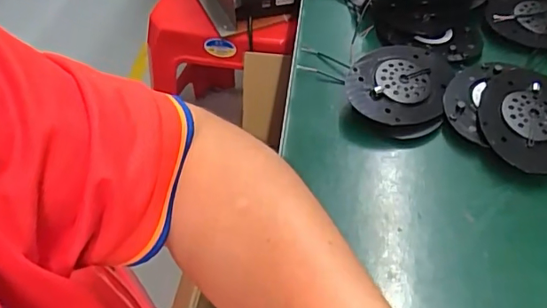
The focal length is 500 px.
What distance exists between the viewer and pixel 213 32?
86.6cm

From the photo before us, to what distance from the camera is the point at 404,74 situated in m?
0.359

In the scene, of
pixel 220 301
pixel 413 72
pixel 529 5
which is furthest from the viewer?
pixel 529 5

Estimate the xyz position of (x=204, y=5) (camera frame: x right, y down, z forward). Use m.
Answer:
(-0.125, -0.272, 0.911)

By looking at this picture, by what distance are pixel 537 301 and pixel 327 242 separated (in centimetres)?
13.5

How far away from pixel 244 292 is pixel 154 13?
0.757 meters

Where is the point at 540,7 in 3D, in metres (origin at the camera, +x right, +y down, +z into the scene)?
(0.226, -0.124, 0.408)

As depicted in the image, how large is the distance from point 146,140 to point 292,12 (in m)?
0.661

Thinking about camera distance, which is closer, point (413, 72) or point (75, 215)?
point (75, 215)

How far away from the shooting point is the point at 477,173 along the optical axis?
0.323 meters

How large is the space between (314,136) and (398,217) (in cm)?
8.1

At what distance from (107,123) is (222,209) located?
0.068m

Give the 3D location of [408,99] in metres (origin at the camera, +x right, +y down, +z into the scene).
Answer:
(0.096, -0.039, 0.350)

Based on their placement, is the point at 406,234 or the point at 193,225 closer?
the point at 193,225

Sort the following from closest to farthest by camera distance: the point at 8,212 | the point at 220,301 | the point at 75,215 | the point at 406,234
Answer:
1. the point at 8,212
2. the point at 75,215
3. the point at 220,301
4. the point at 406,234

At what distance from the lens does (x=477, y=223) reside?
0.996 ft

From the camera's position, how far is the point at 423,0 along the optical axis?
1.281 ft

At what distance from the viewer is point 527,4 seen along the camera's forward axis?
1.343 feet

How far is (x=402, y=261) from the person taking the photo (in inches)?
11.55

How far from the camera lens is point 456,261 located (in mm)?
292

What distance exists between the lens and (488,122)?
0.331 m
